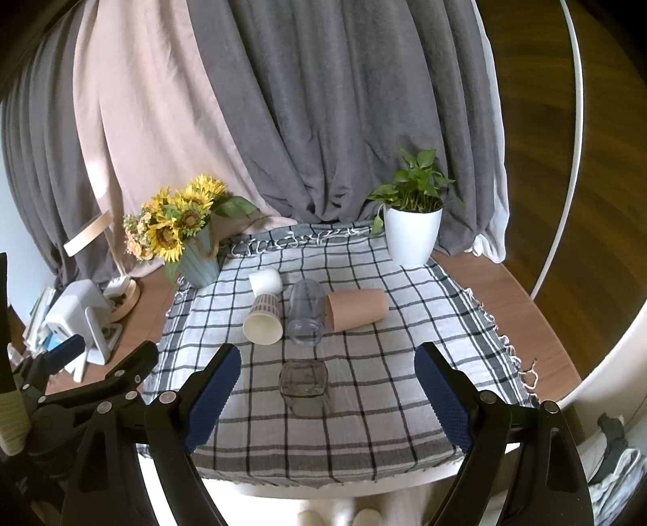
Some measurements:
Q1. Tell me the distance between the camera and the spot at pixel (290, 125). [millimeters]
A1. approx. 506 millimeters

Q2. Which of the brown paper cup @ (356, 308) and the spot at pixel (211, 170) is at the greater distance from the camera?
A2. the spot at pixel (211, 170)

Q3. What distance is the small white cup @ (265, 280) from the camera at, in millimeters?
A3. approx. 517 millimeters

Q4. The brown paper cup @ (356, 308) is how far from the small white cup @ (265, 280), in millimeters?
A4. approx. 208 millimeters

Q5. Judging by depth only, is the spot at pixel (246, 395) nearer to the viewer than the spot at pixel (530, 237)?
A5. yep

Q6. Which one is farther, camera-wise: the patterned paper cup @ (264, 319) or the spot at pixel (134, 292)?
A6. the spot at pixel (134, 292)

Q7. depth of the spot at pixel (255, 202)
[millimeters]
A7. approx. 685 millimeters

